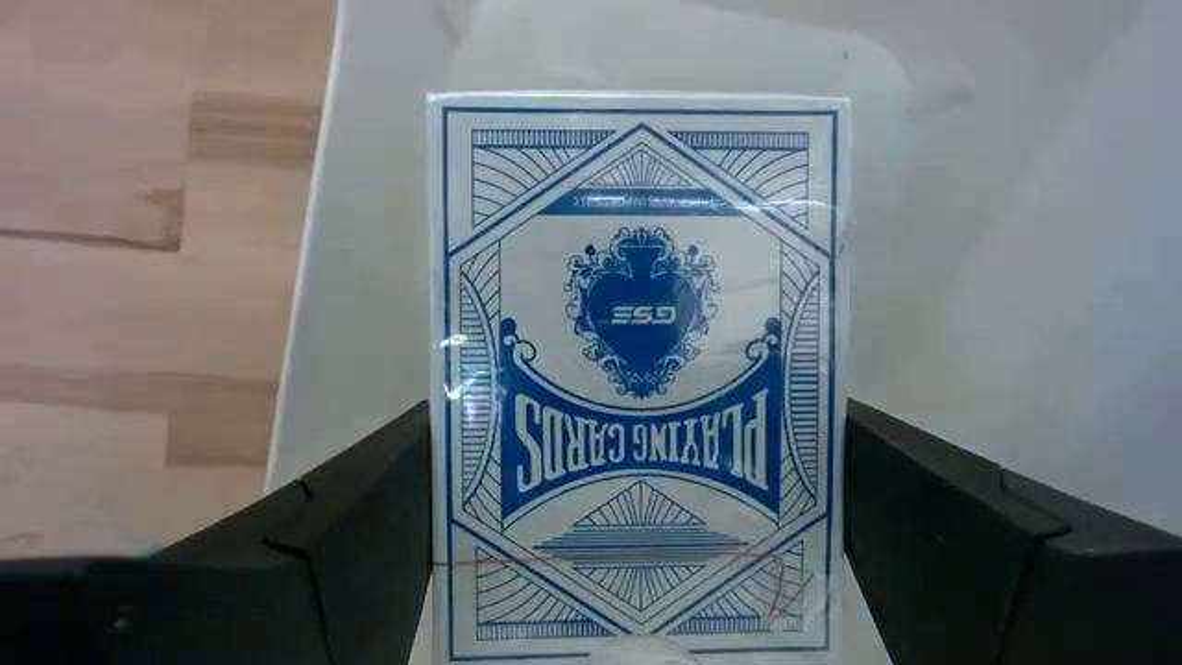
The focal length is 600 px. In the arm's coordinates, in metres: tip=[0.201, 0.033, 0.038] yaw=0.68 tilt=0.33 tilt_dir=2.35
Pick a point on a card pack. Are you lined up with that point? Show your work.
Card pack: pixel (643, 359)
Going straight down, the gripper lands at: (646, 432)
Gap right in the image ≈ -0.002 m
Gap up in the image ≈ 0.015 m
Image right, in the arm's axes = (cos(yaw), sin(yaw)) = (cos(0.68), sin(0.68)) = (0.778, 0.629)
Image up, in the arm's axes = (-sin(yaw), cos(yaw)) = (-0.629, 0.778)
Move = gap right * image right + gap up * image up = -0.002 * (0.778, 0.629) + 0.015 * (-0.629, 0.778) = (-0.011, 0.010) m
Target = tip + move = (0.201, 0.033) + (-0.011, 0.010) = (0.190, 0.043) m
Distance to move = sqrt((-0.011)^2 + 0.010^2) = 0.015 m
Lined up (within 0.02 m)? 0.015 < 0.02, so yes
